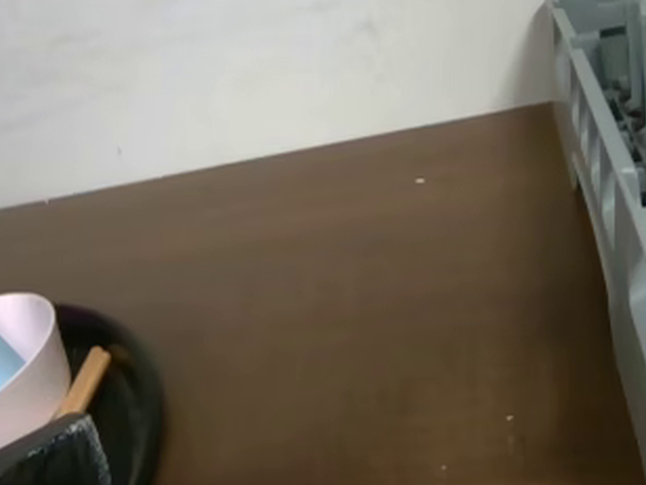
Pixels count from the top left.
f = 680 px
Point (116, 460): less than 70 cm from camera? Yes
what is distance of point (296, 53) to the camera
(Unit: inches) ~23.4 in
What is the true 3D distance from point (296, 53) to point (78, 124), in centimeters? ~22.4 cm
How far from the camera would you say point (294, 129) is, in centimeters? ~63.5 cm
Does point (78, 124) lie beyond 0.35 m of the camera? Yes
